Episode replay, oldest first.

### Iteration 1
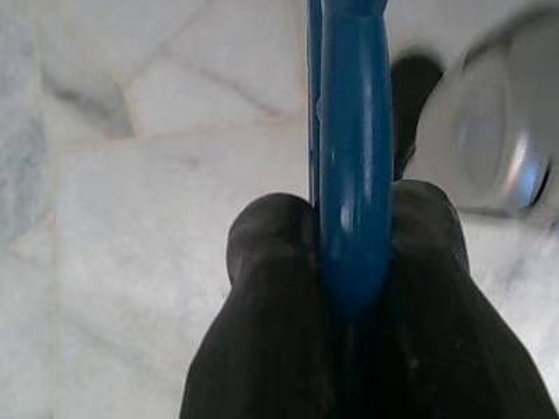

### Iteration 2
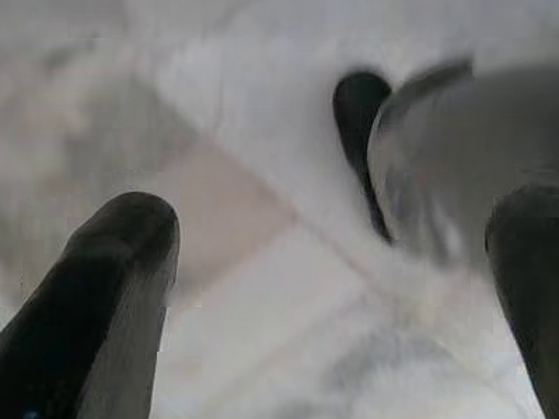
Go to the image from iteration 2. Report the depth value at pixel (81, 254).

0.075 m

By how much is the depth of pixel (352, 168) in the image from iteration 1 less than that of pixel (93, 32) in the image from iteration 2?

0.505 m

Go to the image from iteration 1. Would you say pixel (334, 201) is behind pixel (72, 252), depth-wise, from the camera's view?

no

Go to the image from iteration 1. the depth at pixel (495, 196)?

0.262 m

